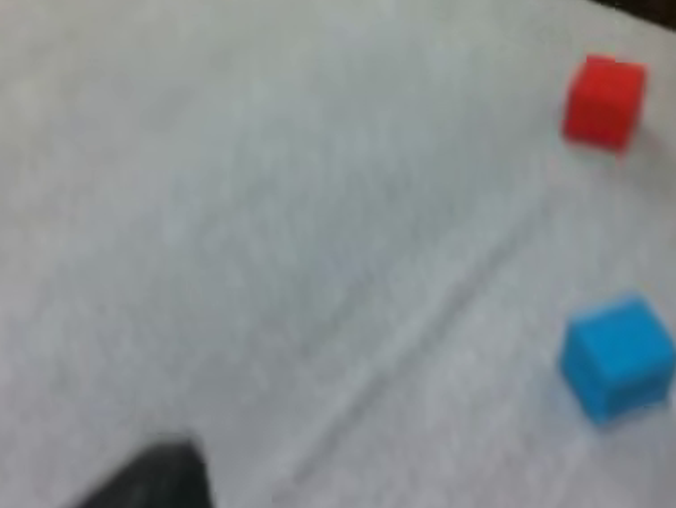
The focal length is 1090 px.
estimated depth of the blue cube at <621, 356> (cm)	51
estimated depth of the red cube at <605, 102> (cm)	65
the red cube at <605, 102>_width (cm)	4
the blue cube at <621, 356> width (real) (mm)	56
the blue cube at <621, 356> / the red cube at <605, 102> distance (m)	0.19
